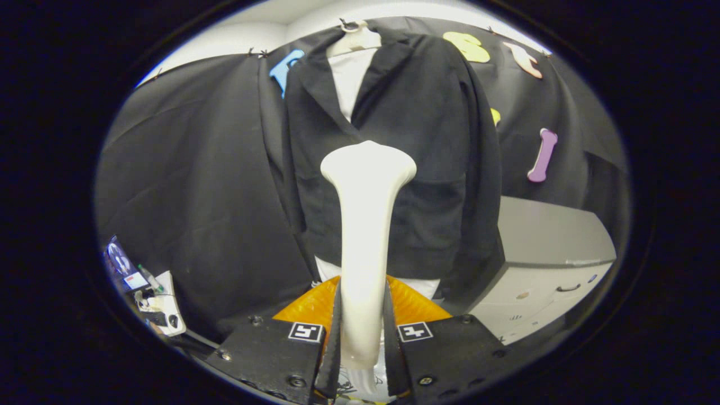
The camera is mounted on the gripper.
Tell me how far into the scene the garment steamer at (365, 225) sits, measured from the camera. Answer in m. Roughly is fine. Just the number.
0.13
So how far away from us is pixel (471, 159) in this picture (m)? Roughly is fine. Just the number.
0.28
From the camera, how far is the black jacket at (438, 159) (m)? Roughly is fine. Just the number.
0.26
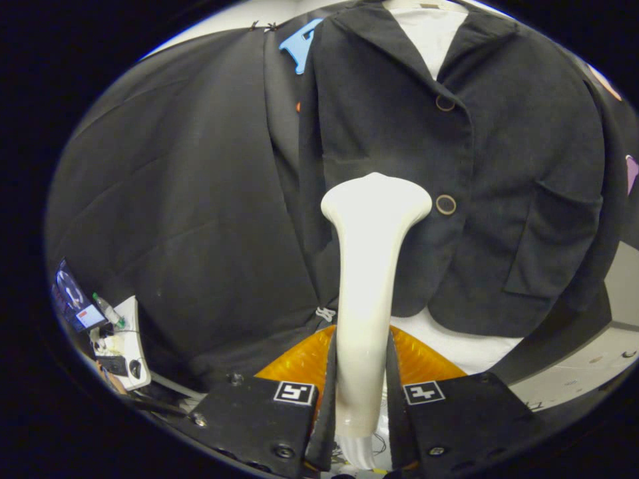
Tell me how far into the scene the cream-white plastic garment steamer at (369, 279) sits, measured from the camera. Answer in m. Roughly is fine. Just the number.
0.12
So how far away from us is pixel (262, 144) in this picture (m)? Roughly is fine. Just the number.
0.80
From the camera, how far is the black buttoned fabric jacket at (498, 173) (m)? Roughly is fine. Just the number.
0.14
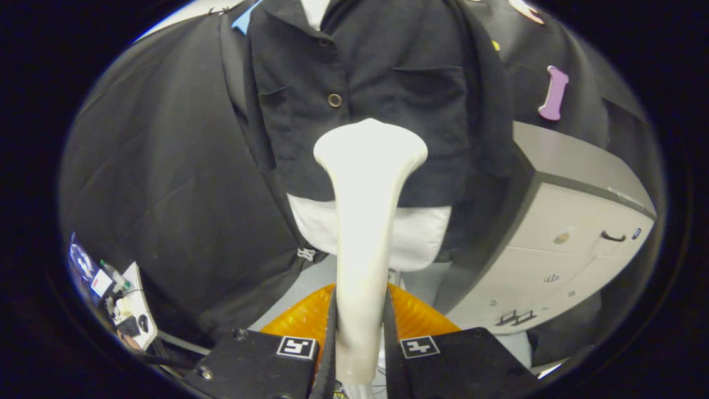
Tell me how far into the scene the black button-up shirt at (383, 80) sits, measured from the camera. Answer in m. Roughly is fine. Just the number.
0.23
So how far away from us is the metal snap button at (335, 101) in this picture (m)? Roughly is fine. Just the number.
0.27
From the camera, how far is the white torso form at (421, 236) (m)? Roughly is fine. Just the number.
0.34
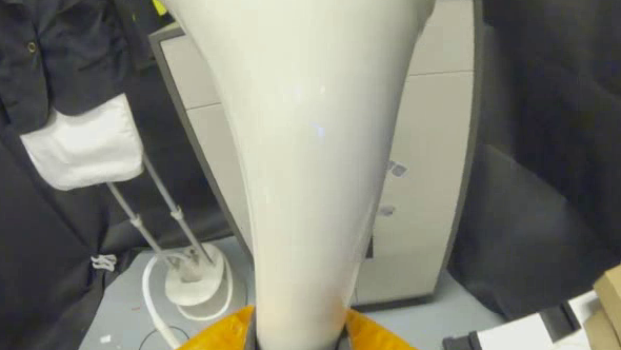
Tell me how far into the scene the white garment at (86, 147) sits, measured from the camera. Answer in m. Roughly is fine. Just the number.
0.57
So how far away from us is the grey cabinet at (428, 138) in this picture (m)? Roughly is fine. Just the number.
0.60
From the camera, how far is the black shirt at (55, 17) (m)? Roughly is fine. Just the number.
0.43
